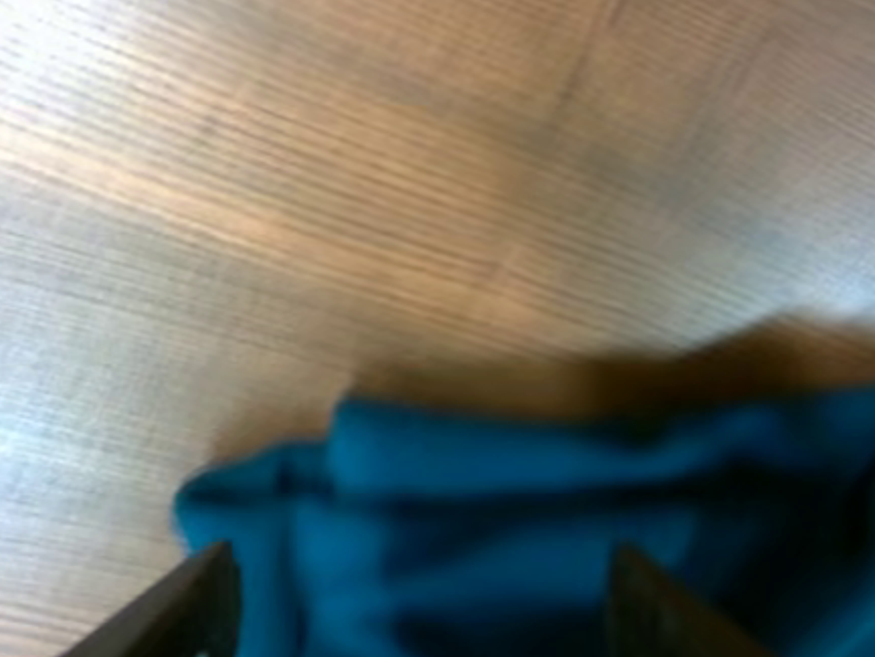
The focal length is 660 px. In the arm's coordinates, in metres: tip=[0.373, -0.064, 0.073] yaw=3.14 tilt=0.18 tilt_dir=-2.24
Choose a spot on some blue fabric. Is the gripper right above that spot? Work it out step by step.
Blue fabric: pixel (397, 581)
Going straight down, the gripper lands at: (390, 369)
Gap right in the picture ≈ 0.000 m
Gap up in the picture ≈ -0.055 m
Picture right, in the arm's axes = (cos(yaw), sin(yaw)) = (cos(3.14), sin(3.14)) = (-1.000, 0.002)
Picture up, in the arm's axes = (-sin(yaw), cos(yaw)) = (-0.002, -1.000)
Move = gap right × picture right + gap up × picture up = 0.000 × (-1.000, 0.002) + (-0.055) × (-0.002, -1.000) = (0.000, 0.055) m
New position = tip + move = (0.373, -0.064) + (0.000, 0.055) = (0.373, -0.009) m
Length of the move = √(0.000² + 0.055²) = 0.055 m
Lined up (within 0.02 m)? 0.055 ≥ 0.02, so no
